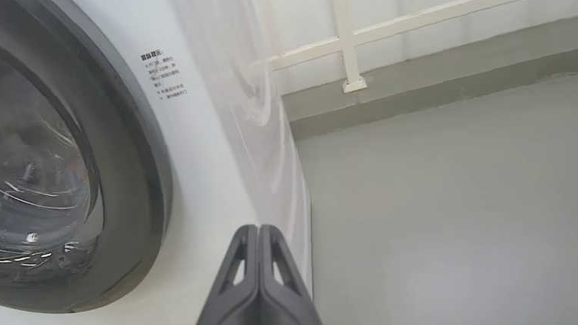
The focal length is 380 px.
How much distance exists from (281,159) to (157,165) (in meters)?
0.314

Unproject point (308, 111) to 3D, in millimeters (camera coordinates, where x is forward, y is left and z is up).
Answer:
(1275, -61, 167)

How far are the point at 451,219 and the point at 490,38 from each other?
32.72 inches

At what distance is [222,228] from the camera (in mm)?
446

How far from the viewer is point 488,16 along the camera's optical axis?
1.302 meters

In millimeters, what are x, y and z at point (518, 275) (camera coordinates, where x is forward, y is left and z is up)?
(623, -371, -184)

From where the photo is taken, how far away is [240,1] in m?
0.606

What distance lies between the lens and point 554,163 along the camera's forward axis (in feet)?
2.764

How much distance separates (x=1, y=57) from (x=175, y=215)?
238 mm

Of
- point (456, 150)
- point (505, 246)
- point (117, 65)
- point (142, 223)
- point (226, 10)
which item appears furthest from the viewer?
point (456, 150)

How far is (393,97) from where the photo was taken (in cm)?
120.1

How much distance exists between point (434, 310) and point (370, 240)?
0.681 feet

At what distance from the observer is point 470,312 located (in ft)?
1.921

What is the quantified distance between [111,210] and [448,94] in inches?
41.71

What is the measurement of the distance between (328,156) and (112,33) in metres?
0.868

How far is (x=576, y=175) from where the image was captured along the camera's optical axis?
792 mm

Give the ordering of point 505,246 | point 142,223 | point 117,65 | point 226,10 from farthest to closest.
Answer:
1. point 505,246
2. point 226,10
3. point 142,223
4. point 117,65

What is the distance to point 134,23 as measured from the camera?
33.6cm

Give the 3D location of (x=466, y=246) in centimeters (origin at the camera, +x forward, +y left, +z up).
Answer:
(70.4, -32.3, -15.6)

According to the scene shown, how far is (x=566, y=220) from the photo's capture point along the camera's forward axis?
0.697m

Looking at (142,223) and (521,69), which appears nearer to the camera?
(142,223)

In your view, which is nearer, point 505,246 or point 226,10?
point 226,10

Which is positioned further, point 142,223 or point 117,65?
point 142,223
